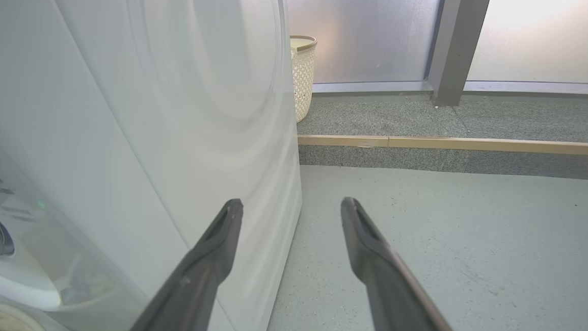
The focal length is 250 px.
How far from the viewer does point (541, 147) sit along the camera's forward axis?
0.72 m

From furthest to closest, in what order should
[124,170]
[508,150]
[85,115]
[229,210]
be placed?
[508,150] → [124,170] → [85,115] → [229,210]

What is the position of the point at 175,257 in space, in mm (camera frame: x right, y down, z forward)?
(-103, 80, 213)

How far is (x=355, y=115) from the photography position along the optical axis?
3.114 feet

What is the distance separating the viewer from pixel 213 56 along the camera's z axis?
24.0cm

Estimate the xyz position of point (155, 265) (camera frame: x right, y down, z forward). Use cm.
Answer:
(-10.8, 7.8, 19.1)

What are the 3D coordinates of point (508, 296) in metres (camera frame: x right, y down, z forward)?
(0.444, 0.271, 0.501)

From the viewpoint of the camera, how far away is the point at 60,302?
0.23m

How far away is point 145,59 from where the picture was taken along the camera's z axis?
0.17 m

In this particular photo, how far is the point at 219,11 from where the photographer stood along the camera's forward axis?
0.791 feet

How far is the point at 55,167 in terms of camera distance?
121 mm

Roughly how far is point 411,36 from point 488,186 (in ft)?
1.90

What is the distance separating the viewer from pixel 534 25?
0.81 metres

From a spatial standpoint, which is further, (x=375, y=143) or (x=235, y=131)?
(x=375, y=143)

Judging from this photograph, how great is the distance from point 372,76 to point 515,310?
0.86m

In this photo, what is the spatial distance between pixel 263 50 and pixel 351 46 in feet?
2.40

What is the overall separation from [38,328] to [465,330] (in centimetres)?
69.6

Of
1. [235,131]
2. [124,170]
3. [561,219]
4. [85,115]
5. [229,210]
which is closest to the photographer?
[229,210]

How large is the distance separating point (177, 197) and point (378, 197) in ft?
2.19

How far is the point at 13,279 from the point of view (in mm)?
314

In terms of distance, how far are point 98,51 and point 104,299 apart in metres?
0.19

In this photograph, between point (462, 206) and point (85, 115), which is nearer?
point (85, 115)
